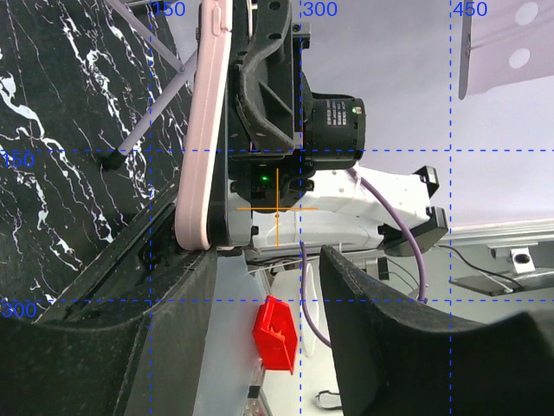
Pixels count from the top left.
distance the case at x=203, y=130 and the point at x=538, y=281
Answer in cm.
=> approx. 77.2cm
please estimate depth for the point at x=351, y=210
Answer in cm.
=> approx. 42.1cm
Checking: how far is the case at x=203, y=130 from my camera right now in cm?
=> approx. 12.4cm
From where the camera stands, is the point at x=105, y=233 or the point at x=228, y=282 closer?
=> the point at x=105, y=233
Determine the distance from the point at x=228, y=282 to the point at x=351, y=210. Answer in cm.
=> approx. 42.2cm
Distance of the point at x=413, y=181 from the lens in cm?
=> approx. 43.5cm
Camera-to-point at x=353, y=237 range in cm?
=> approx. 50.4cm
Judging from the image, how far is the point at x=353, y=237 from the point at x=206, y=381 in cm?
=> approx. 37.9cm
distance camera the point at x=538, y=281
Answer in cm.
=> approx. 64.8cm
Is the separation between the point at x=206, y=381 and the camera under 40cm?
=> no
